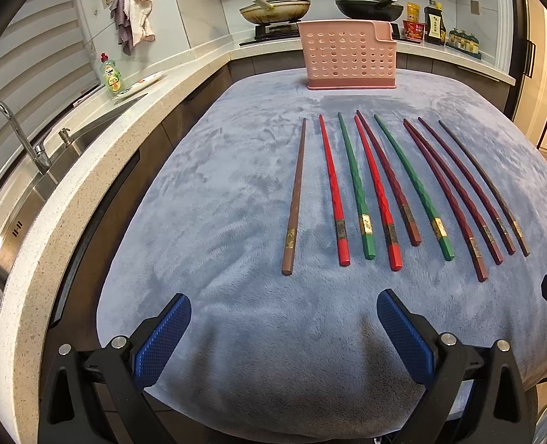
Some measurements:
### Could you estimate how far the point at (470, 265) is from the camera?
approx. 13.0 cm

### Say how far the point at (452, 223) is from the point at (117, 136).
approx. 43.2 cm

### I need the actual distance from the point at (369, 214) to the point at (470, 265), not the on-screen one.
approx. 10.3 cm

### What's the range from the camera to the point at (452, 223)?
approx. 15.8 cm

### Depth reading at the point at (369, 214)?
approx. 18.5 cm

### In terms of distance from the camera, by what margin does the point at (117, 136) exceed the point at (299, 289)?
approx. 11.1 cm

